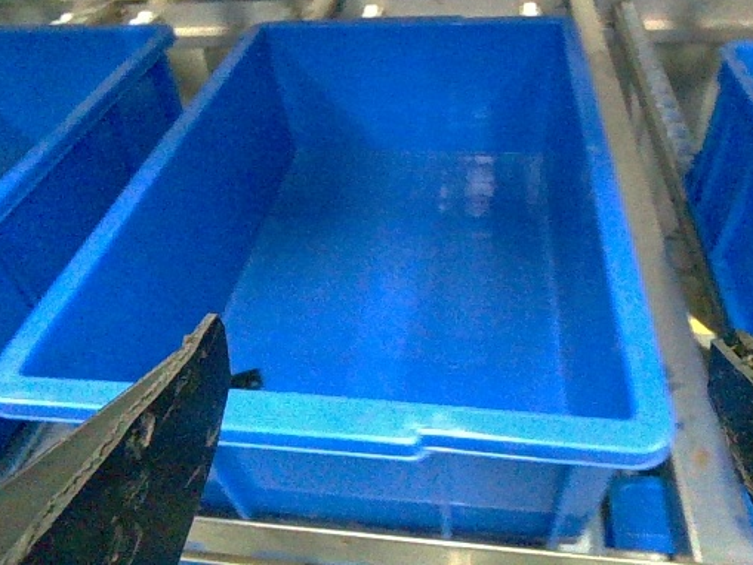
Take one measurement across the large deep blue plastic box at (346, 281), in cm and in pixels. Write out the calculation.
Real size ≈ 35.7 cm
Edge pixels: (58, 281), (639, 281)
Size in pixels = 639 - 58 = 581 px
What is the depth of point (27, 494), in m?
0.064
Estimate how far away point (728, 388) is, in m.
0.096
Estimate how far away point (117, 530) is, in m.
0.071
